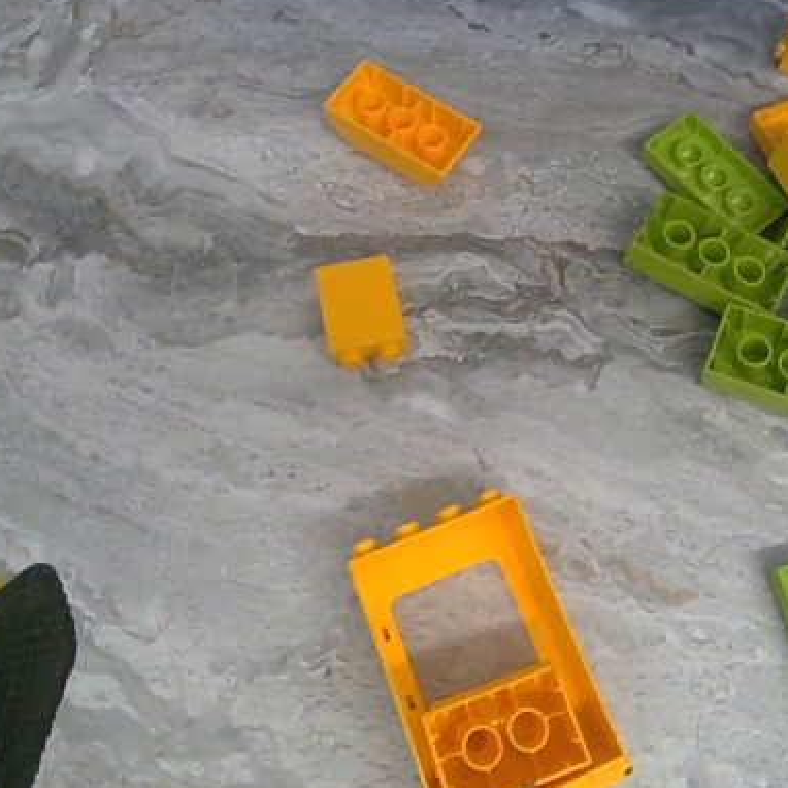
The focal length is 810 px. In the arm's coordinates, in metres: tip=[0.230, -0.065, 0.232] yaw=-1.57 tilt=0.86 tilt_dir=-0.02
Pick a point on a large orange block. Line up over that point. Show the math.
Large orange block: pixel (487, 729)
Going straight down, the gripper lands at: (439, 656)
Offset right in the picture ≈ 0.015 m
Offset up in the picture ≈ -0.023 m
Picture right, in the arm's axes = (cos(yaw), sin(yaw)) = (cos(-1.57), sin(-1.57)) = (0.001, -1.000)
Picture up, in the arm's axes = (-sin(yaw), cos(yaw)) = (1.000, 0.001)
Move = offset right × picture right + offset up × picture up = 0.015 × (0.001, -1.000) + (-0.023) × (1.000, 0.001) = (-0.023, -0.015) m
Goal = tip + move = (0.230, -0.065) + (-0.023, -0.015) = (0.207, -0.080) m
Distance to move = √((-0.023)² + (-0.015)²) = 0.027 m
Lined up already (within 0.02 m)? 0.027 ≥ 0.02, so no
